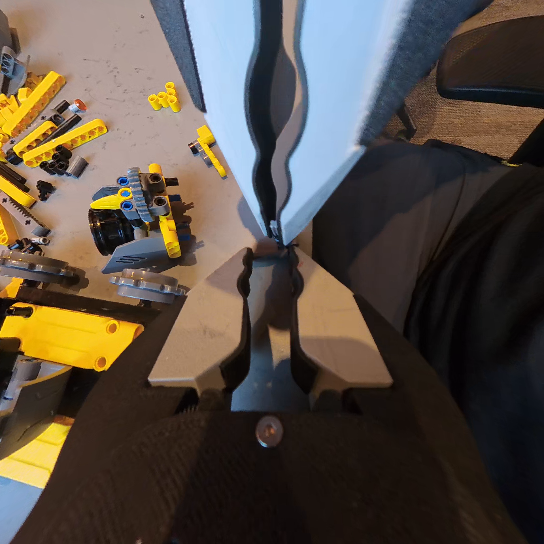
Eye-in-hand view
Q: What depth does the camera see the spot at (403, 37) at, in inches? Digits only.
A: 2.1
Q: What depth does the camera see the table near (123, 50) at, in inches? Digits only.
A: 8.6
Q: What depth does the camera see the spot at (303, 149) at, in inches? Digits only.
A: 3.2
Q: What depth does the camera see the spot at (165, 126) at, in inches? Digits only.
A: 7.5
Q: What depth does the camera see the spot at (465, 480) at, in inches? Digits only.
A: 1.8
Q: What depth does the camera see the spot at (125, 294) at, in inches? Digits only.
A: 4.7
